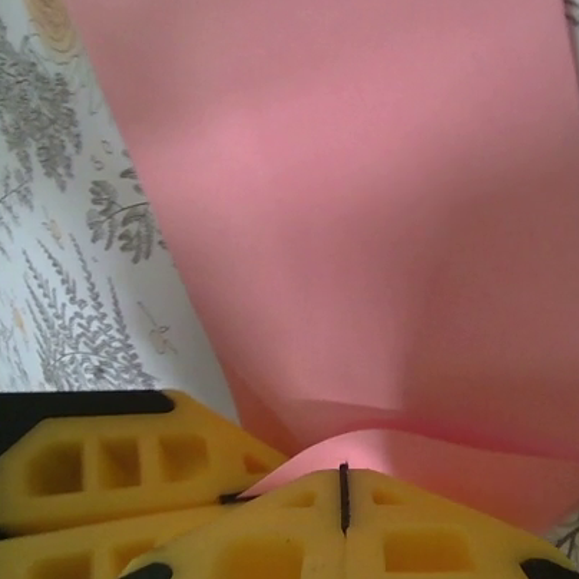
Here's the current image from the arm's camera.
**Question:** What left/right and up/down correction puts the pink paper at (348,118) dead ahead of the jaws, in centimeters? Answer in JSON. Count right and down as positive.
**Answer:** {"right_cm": 0.1, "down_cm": -5.8}

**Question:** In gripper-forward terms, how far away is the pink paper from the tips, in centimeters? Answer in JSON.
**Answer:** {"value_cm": 1.9}

